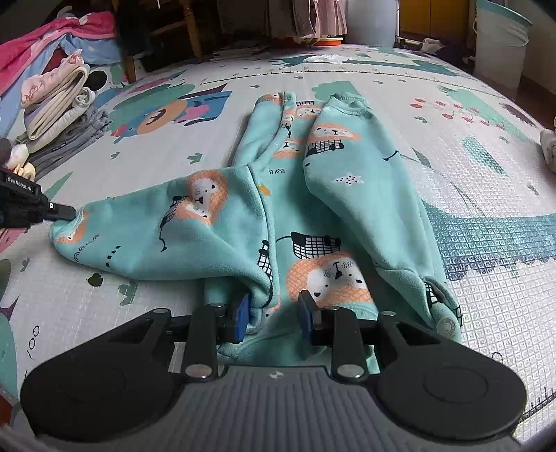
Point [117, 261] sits 8 in from the camera.
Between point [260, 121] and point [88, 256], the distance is 10 in.
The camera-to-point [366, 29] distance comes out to 36 in.
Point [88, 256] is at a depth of 8 in.
